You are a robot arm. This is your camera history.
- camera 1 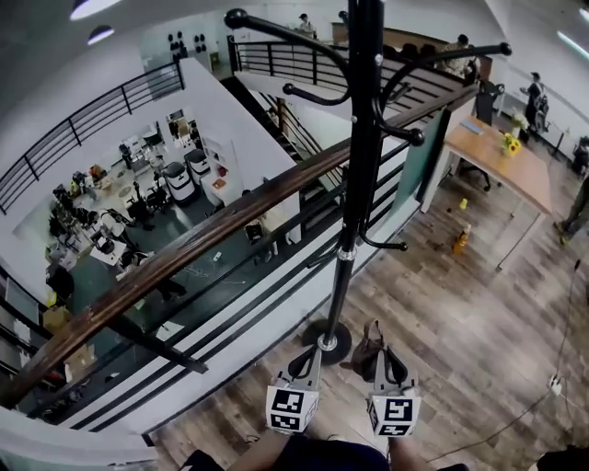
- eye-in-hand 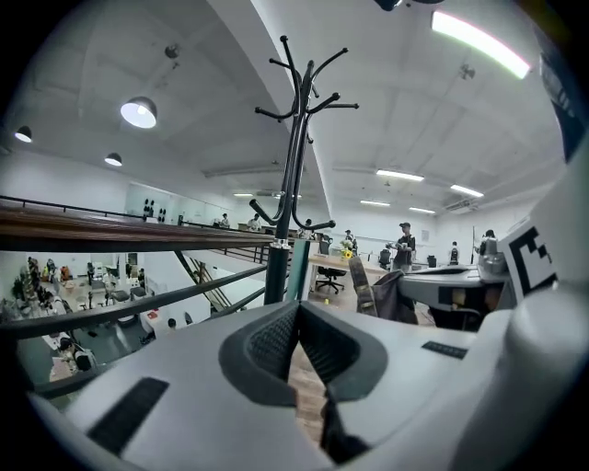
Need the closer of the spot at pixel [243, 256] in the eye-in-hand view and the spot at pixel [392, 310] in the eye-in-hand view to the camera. The spot at pixel [392, 310] in the eye-in-hand view.
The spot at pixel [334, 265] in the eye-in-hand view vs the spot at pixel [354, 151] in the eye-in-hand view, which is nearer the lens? The spot at pixel [334, 265] in the eye-in-hand view.
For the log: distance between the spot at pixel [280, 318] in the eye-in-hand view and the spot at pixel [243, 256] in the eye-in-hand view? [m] Roughly 4.28 m.
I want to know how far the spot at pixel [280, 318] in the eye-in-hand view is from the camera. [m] Roughly 0.08 m.
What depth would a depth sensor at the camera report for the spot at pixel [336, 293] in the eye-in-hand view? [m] Roughly 2.61 m.
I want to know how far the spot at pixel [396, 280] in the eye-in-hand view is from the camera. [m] Roughly 0.15 m.
